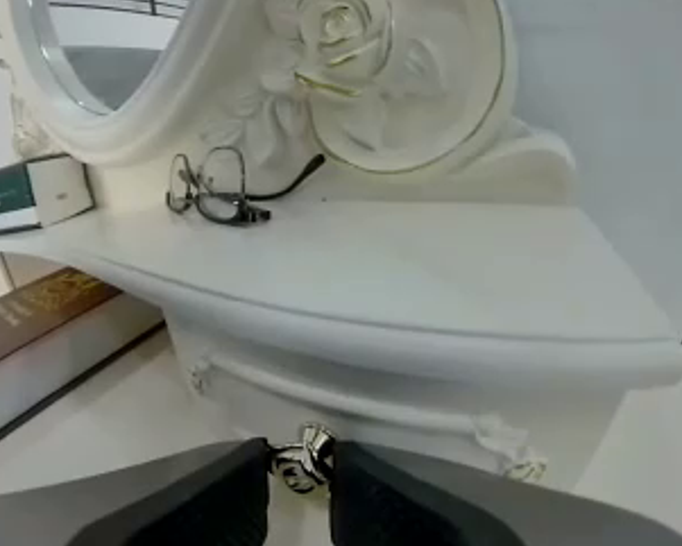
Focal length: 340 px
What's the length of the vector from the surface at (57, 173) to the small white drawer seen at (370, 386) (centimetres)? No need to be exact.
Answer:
Roughly 40 cm.
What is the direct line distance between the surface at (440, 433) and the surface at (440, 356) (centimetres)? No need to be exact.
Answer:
Roughly 4 cm in a straight line.
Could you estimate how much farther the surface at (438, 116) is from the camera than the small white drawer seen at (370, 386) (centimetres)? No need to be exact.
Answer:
Something like 7 cm.
